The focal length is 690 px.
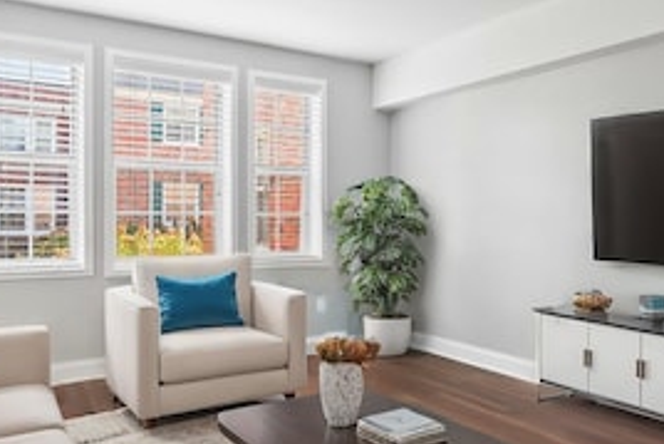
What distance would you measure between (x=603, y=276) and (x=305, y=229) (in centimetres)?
275

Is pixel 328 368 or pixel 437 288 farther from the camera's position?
pixel 437 288

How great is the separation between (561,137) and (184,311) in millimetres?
2627

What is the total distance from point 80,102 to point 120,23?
63cm

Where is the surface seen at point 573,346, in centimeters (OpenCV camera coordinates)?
(146, 75, 397)

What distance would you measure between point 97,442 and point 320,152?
306 centimetres

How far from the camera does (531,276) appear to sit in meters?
4.79

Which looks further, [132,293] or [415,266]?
[415,266]

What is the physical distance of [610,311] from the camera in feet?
13.3

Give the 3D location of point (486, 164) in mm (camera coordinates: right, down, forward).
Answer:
(1211, -440, 5185)

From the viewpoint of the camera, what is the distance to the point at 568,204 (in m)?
4.45

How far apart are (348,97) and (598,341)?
10.8 feet

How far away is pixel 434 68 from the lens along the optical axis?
5.44 meters

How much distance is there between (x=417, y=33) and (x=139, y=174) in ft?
7.54

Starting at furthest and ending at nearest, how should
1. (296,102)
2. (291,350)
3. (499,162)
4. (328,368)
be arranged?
(296,102), (499,162), (291,350), (328,368)

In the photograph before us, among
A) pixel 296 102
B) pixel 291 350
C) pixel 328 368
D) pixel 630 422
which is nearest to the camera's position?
pixel 328 368

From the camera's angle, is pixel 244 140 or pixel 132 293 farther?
pixel 244 140

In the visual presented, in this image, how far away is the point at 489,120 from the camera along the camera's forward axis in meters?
5.13

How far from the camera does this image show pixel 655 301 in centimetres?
363

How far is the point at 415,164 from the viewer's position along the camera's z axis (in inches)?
238

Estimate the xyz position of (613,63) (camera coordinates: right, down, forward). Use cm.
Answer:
(177, -100, 407)

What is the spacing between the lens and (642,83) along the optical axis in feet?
12.7

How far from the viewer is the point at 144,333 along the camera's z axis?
3926 millimetres
